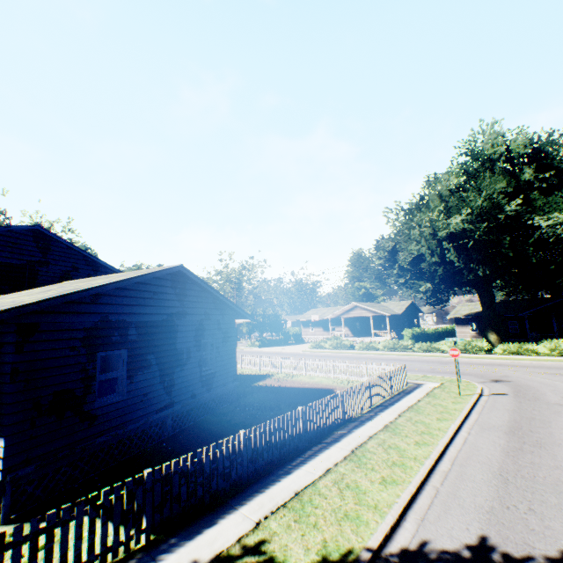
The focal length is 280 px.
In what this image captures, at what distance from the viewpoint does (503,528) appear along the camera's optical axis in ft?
17.8

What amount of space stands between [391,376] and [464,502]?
9.14 metres

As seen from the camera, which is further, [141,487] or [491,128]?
[491,128]

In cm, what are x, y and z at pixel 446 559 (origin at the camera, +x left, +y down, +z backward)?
(-281, 475, -480)

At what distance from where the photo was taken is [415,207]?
1468 inches

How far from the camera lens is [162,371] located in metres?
10.8

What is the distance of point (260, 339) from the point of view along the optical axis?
166ft

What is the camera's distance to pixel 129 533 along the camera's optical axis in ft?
17.4

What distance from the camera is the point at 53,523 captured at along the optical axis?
4.54 metres

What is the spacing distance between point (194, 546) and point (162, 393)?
20.5 ft

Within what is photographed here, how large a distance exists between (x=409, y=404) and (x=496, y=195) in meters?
26.4

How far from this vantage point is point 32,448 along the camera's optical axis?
271 inches

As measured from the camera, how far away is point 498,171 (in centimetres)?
2845

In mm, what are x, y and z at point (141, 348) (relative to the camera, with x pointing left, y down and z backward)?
(5004, 2400, -10039)

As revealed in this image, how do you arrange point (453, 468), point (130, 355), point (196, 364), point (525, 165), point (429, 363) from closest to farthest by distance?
1. point (453, 468)
2. point (130, 355)
3. point (196, 364)
4. point (429, 363)
5. point (525, 165)

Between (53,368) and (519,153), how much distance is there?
124 ft

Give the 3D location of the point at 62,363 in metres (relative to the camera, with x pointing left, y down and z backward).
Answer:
(5.95, 2.24, -7.66)

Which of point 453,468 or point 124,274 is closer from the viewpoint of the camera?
point 453,468

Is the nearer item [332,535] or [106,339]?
[332,535]

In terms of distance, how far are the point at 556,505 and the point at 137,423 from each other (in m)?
11.2

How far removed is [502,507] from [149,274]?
37.3 feet

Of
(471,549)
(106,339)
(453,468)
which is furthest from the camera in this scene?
(106,339)

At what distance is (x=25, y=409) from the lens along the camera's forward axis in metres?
6.80
